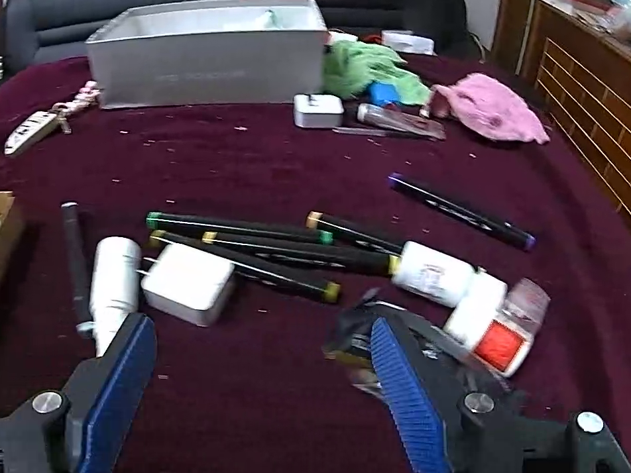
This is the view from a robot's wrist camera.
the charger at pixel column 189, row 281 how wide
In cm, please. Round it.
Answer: Around 6 cm.
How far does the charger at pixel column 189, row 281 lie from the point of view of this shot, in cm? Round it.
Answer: Around 27 cm.
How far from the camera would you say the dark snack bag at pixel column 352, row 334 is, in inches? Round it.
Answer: Around 9 in.
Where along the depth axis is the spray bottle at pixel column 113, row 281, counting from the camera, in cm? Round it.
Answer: Around 26 cm.
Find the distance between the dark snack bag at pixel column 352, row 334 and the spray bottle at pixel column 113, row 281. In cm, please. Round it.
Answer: Around 16 cm.
